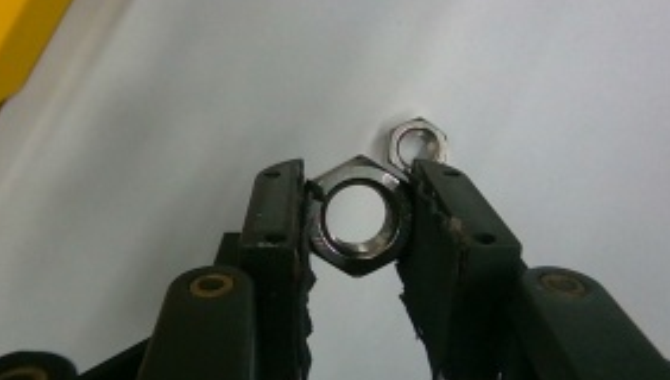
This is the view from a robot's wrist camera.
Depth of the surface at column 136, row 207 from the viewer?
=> Its depth is about 7.5 in.
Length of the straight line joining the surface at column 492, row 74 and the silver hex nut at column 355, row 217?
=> Best guess: 3.0 in.
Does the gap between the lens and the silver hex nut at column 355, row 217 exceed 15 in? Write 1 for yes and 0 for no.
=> 0
